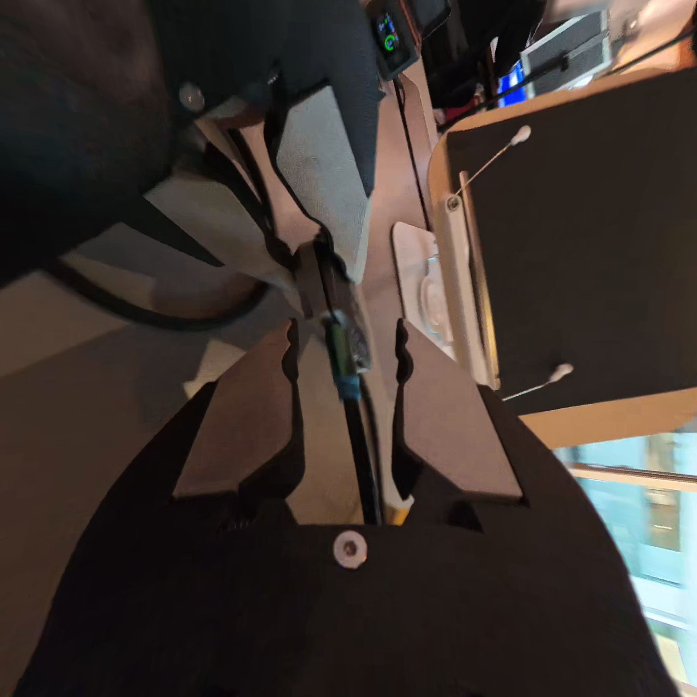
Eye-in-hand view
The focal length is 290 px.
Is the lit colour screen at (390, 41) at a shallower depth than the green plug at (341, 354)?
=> No
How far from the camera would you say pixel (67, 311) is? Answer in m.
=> ~0.123 m
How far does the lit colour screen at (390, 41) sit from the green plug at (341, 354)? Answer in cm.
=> ~44.6 cm
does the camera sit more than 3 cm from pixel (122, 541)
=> Yes
